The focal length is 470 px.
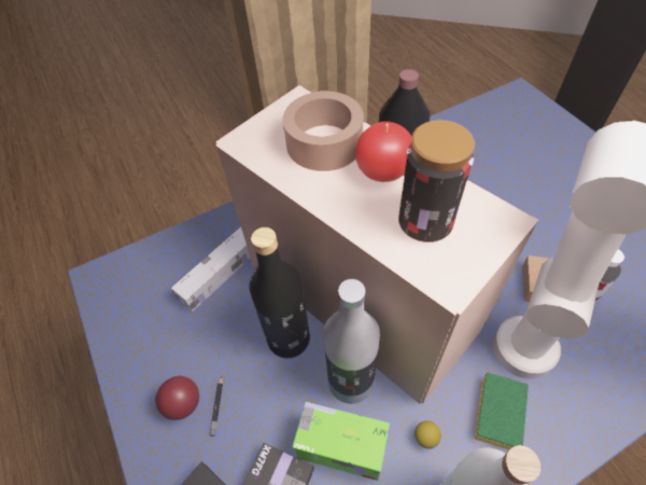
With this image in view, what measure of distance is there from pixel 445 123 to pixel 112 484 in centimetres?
164.8

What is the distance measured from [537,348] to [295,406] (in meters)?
0.391

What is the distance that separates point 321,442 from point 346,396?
92 mm

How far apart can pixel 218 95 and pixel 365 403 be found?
2.372m

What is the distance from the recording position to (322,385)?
785 millimetres

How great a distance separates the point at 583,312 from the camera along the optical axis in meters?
0.602

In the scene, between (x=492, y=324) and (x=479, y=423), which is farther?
(x=492, y=324)

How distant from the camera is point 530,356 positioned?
2.460ft

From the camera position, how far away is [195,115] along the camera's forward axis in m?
2.649

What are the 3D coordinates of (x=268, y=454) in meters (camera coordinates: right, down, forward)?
(-0.080, 0.312, 0.702)

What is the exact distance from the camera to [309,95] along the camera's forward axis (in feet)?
2.141

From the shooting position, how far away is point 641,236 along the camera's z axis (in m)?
0.927

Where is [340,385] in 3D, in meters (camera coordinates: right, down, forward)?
(0.026, 0.212, 0.703)

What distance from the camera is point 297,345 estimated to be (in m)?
0.785

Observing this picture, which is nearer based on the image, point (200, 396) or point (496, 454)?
point (496, 454)

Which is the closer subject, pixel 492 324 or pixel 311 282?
pixel 311 282

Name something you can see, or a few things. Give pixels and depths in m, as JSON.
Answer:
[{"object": "box", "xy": [341, 441], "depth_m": 0.661}, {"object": "pencil", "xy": [216, 409], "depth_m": 0.762}, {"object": "jar", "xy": [435, 180], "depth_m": 0.467}]

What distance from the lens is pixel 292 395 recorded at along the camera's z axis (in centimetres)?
77.8
